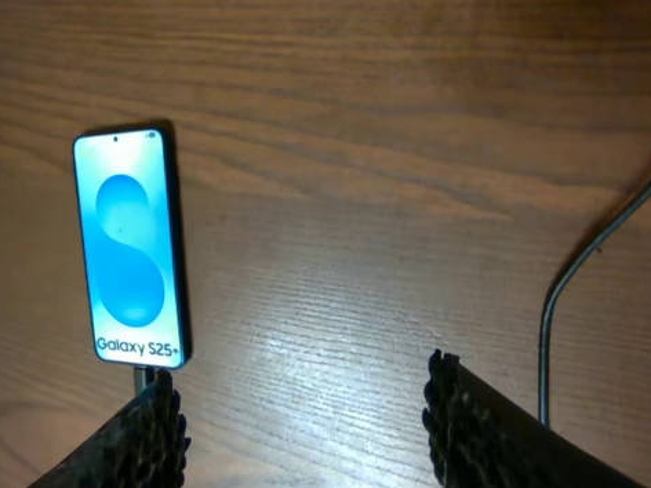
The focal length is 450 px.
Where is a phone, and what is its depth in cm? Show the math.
Position in the image: (123, 156)
Endpoints: (121, 127), (146, 366)
Span in the image = √((146 - 121)² + (366 - 127)²) = 240 px
Actual span ≈ 15.8 cm
Distance from the camera = focal length · actual span / span in the image = 450 · 15.8 / 240 = 29.6 cm
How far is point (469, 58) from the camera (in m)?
0.224
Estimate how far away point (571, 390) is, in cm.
23.0
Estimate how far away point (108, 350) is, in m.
0.312
